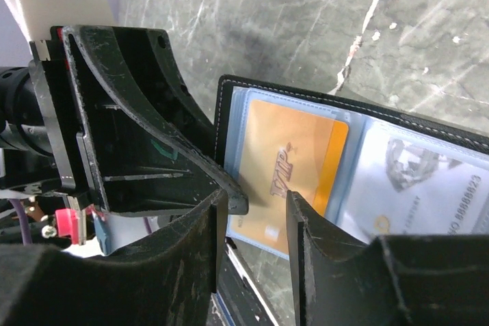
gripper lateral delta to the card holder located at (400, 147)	0.064 meters right
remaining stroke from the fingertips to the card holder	0.007 meters
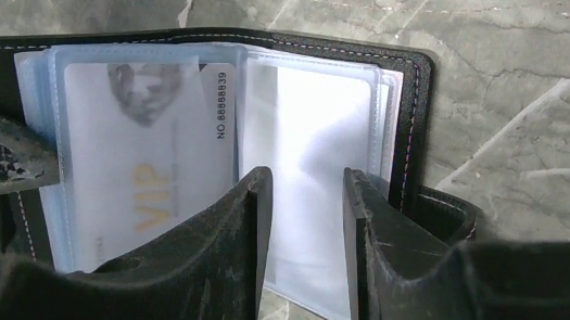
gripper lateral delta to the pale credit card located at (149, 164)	0.056 meters left
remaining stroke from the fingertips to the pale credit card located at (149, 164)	0.012 meters
